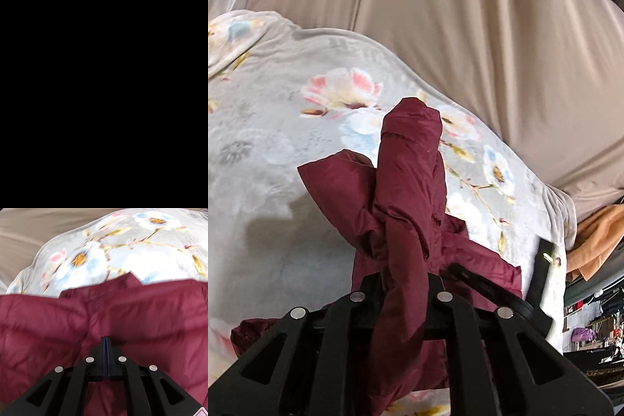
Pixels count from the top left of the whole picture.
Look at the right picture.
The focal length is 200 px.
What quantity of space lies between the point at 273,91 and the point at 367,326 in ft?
1.505

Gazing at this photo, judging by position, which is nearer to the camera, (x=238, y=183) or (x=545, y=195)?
(x=238, y=183)

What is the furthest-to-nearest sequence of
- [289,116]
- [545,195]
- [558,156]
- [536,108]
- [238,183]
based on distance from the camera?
[545,195] → [558,156] → [536,108] → [289,116] → [238,183]

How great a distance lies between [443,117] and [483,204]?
0.267m

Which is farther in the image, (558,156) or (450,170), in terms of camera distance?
(558,156)

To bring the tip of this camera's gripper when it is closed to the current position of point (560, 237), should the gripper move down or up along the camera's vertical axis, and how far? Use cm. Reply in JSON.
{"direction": "down", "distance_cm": 8.5}

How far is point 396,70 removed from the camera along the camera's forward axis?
1.505 ft

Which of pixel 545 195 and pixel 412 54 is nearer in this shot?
pixel 412 54

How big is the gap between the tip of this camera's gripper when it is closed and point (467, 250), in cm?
21.9

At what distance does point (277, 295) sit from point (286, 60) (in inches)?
19.72

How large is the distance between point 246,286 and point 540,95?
2.482 feet

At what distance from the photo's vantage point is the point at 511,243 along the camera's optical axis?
49.6 cm

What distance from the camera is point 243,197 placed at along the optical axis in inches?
7.88

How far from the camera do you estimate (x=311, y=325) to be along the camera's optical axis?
0.060m

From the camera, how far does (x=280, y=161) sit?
0.256 m

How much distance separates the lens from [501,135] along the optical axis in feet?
2.068

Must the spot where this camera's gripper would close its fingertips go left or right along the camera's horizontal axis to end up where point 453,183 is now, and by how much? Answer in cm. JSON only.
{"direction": "right", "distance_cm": 9.8}

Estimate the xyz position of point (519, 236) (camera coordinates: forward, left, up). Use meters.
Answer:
(0.528, -0.309, -0.085)

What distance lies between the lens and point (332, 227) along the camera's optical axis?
0.265 metres

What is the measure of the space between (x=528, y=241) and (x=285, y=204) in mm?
639

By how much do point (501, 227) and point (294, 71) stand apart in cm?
65.2

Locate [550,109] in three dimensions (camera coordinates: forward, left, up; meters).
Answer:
(0.444, -0.417, 0.299)

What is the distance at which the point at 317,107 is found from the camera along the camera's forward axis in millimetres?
332

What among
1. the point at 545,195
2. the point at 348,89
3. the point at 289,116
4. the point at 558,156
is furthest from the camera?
the point at 545,195

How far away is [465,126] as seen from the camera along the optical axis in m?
0.541

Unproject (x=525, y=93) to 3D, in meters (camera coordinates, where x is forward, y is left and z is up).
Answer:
(0.436, -0.324, 0.328)

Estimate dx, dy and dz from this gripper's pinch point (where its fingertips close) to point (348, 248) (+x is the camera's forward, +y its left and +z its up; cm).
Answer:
(13.6, 8.5, -2.1)
